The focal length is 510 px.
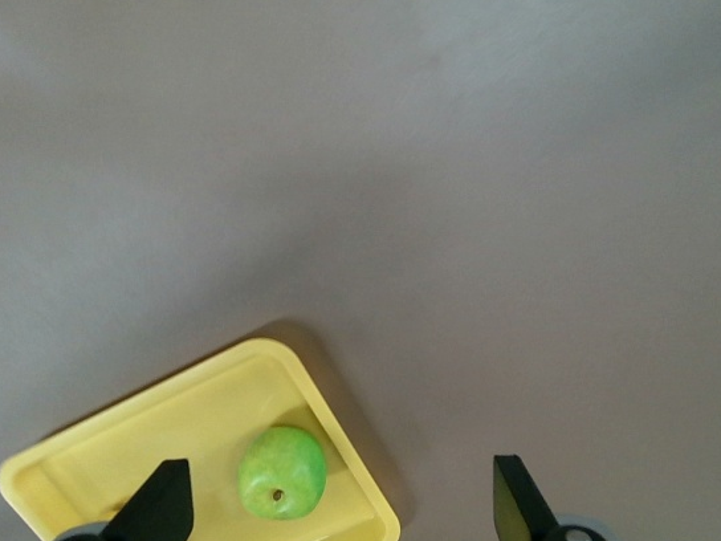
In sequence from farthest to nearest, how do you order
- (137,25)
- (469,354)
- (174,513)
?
(469,354) > (137,25) > (174,513)

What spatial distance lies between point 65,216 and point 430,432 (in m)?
0.386

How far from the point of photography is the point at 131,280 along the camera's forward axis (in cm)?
46.4

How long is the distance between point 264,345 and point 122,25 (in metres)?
0.276

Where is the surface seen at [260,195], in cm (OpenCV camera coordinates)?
(-8.4, -6.3, 43.7)

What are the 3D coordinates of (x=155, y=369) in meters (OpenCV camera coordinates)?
(-0.193, 0.094, 0.488)

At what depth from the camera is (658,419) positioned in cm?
48.2

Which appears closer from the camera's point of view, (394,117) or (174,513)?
(174,513)

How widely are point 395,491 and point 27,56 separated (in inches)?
19.94

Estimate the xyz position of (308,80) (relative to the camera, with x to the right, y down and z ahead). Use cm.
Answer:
(-4.1, -15.0, 40.8)

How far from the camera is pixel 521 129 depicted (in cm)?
41.1

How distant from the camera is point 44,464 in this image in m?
0.515

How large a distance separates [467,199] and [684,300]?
218mm

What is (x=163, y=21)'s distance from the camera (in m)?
0.401

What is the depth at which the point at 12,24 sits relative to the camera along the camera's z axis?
407 mm

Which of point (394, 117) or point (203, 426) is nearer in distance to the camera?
point (394, 117)

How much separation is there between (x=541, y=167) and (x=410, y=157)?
10.9 centimetres

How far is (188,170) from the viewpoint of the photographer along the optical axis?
1.422 ft

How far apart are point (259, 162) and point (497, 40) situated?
21.2cm

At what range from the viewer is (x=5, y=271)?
1.531ft

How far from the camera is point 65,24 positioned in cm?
40.5

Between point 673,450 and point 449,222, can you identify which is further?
point 673,450

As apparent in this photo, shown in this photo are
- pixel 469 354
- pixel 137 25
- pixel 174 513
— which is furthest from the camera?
pixel 469 354
